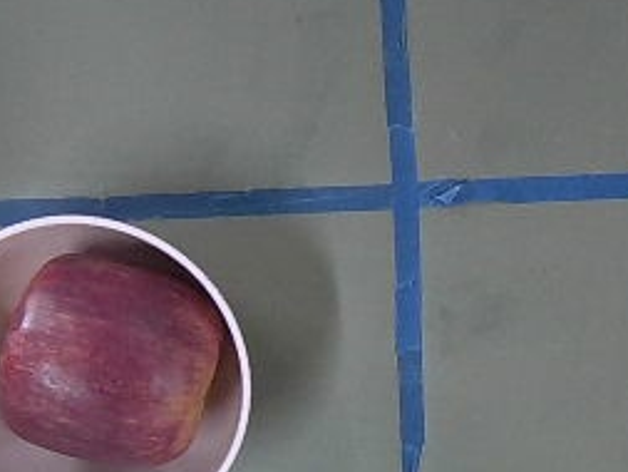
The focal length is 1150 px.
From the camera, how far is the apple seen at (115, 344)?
0.399 m
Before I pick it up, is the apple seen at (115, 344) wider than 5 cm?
Yes
